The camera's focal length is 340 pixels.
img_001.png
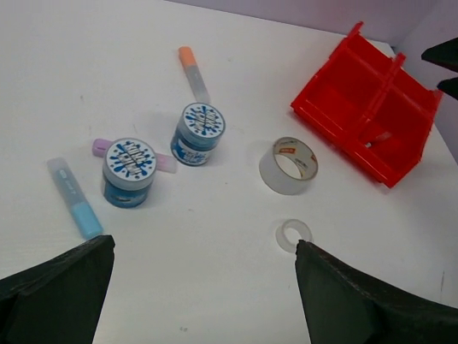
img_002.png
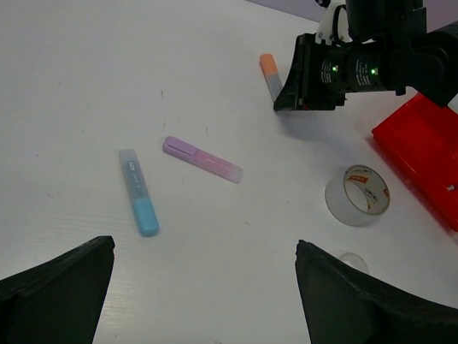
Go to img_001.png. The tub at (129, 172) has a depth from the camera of 392 mm.
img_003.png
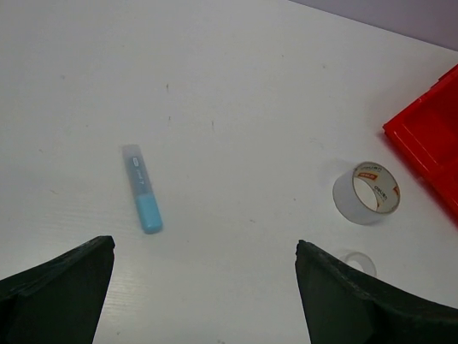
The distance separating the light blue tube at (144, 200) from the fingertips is 273 mm.
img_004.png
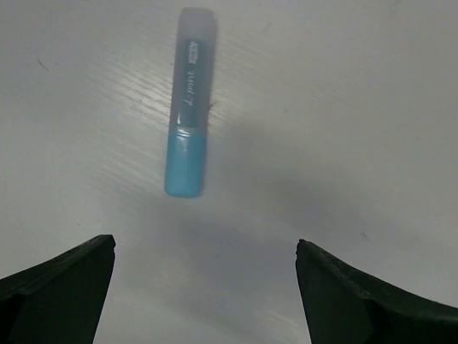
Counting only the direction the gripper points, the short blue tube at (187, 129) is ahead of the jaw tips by 99 mm.
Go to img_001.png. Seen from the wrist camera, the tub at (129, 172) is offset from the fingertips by 97 mm left.
